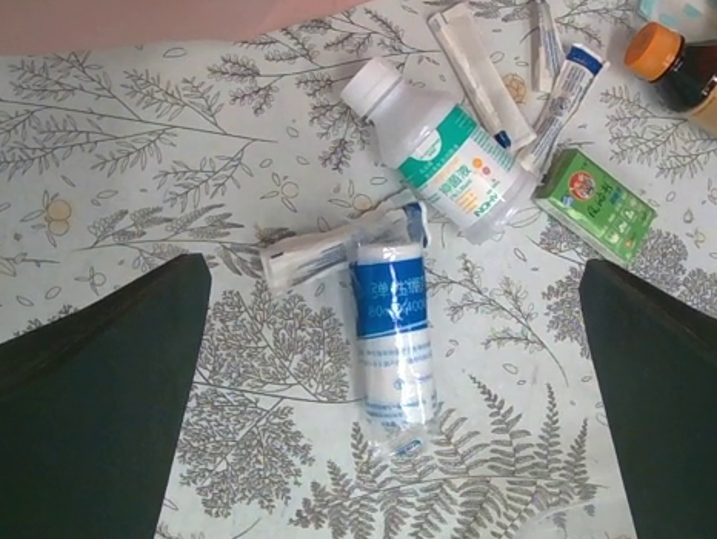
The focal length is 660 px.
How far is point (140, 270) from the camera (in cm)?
30.8
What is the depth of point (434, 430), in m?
0.330
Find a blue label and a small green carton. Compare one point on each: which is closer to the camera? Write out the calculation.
Blue label: at (386, 281), depth ≈ 29.9 cm
Small green carton: at (582, 196), depth ≈ 34.5 cm
Compare the depths: 29.9 < 34.5
Closer to the camera: blue label
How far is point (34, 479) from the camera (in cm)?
7.9
